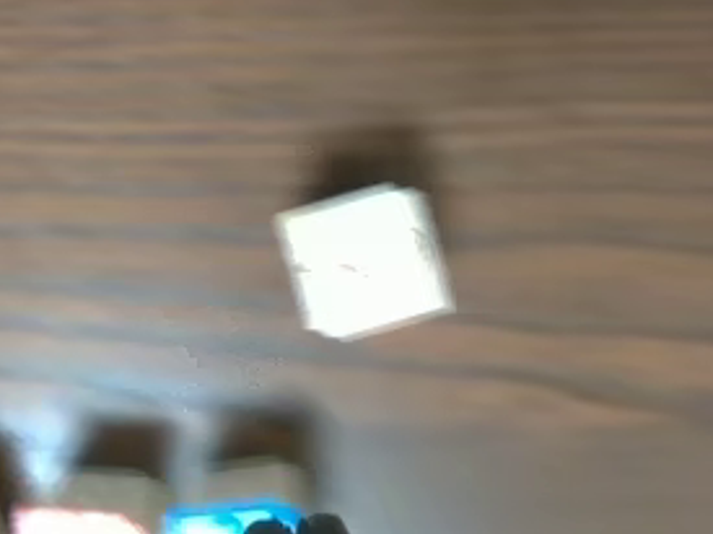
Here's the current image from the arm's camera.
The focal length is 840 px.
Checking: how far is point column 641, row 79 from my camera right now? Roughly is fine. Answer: Close to 23 centimeters.
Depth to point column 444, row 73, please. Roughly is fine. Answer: 23 centimeters.
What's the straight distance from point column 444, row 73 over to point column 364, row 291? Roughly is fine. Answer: I'd say 7 centimeters.
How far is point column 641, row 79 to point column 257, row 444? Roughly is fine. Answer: Estimated: 14 centimeters.
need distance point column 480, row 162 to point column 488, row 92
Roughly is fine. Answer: Close to 2 centimeters.
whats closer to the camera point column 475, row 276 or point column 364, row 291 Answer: It looks like point column 364, row 291 is nearer.
